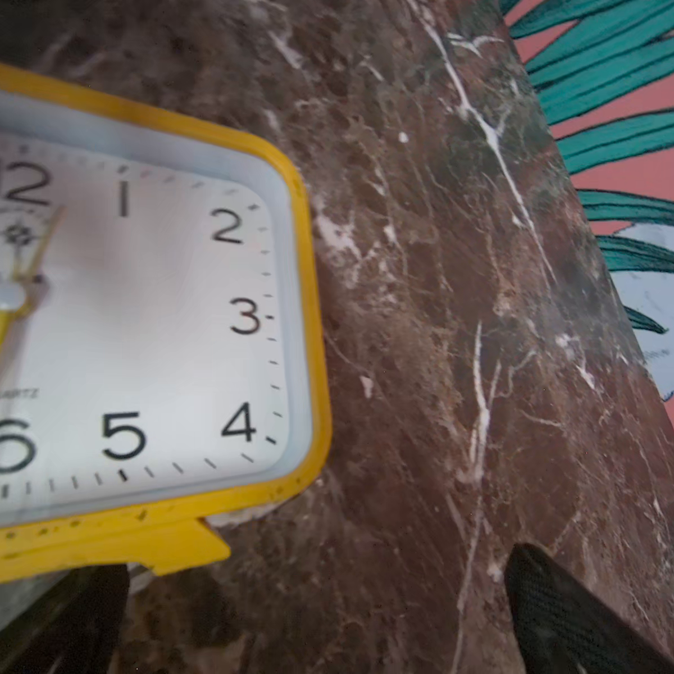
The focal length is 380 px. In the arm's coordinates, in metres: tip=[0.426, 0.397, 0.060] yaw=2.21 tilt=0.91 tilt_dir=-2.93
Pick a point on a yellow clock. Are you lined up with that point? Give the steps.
Yellow clock: pixel (92, 396)
Spot straight below the gripper: (260, 542)
Error right in the image ~ -0.057 m
Error up in the image ~ 0.040 m
Image right, in the arm's axes = (cos(yaw), sin(yaw)) = (cos(2.21), sin(2.21)) = (-0.597, 0.803)
Image up, in the arm's axes = (-sin(yaw), cos(yaw)) = (-0.803, -0.597)
Move = error right * image right + error up * image up = -0.057 * (-0.597, 0.803) + 0.040 * (-0.803, -0.597) = (0.002, -0.070) m
New position = tip + move = (0.426, 0.397) + (0.002, -0.070) = (0.428, 0.327) m
Distance to move = sqrt(0.002**2 + (-0.070)**2) = 0.070 m
Lined up (within 0.02 m)? 0.070 >= 0.02, so no
